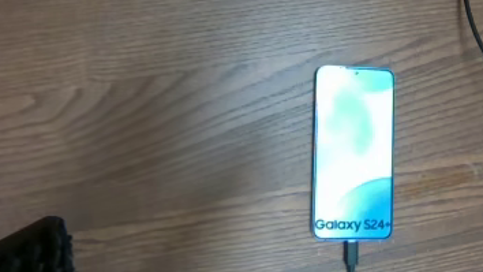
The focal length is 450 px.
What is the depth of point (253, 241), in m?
0.400
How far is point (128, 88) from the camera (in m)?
0.396
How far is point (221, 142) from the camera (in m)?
0.404
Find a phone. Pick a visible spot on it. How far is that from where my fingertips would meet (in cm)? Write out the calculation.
Where the fingertips would meet: at (281, 241), depth ≈ 9.5 cm
Phone: at (354, 151), depth ≈ 41.2 cm
Ahead = object depth − fingertip depth = 41.2 − 9.5 = 31.7 cm
Right of the fingertips ≈ 6.4 cm
Down from the fingertips ≈ 2.8 cm
Straight-line distance = √(ahead² + right² + down²) = √(31.7² + 6.4² + 2.8²) = 32.5 cm
